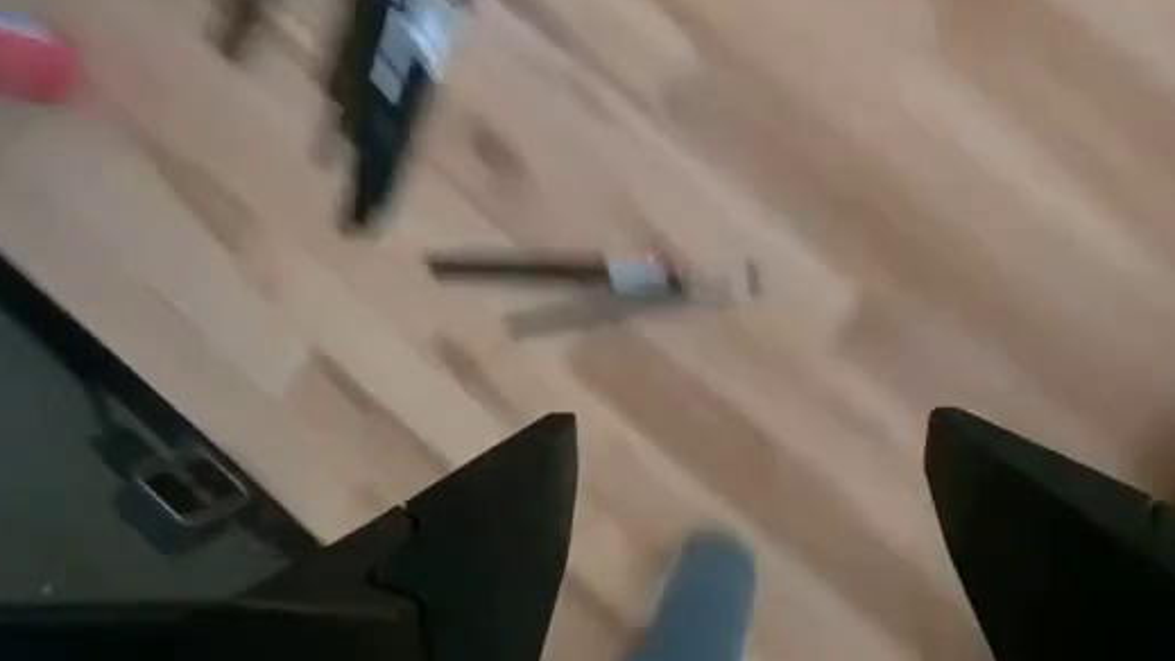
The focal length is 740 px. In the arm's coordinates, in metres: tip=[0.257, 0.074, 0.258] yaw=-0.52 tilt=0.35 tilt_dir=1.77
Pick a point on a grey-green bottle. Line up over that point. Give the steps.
Grey-green bottle: pixel (687, 628)
Where the gripper would land: (845, 302)
Error right in the picture ≈ -0.055 m
Error up in the picture ≈ -0.124 m
Picture right, in the arm's axes = (cos(yaw), sin(yaw)) = (cos(-0.52), sin(-0.52)) = (0.868, -0.497)
Picture up, in the arm's axes = (-sin(yaw), cos(yaw)) = (0.497, 0.868)
Move = error right * picture right + error up * picture up = -0.055 * (0.868, -0.497) + (-0.124) * (0.497, 0.868) = (-0.109, -0.080) m
New position = tip + move = (0.257, 0.074) + (-0.109, -0.080) = (0.148, -0.006) m
Length of the move = sqrt((-0.109)^2 + (-0.080)^2) = 0.135 m
Lined up before moving (within 0.02 m)? 0.135 >= 0.02, so no
